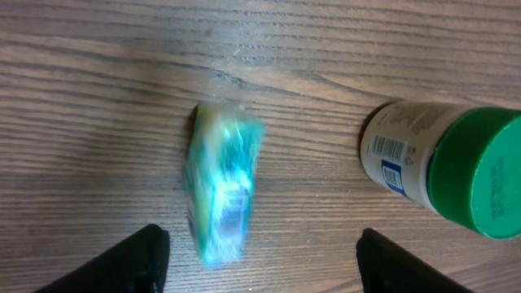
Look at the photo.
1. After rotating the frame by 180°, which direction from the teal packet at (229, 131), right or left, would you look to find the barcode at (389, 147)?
Left.
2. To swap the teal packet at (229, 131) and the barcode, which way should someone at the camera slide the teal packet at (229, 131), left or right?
Right.
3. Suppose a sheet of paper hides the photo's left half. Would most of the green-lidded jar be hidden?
No.
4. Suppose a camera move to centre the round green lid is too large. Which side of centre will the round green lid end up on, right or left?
Left.
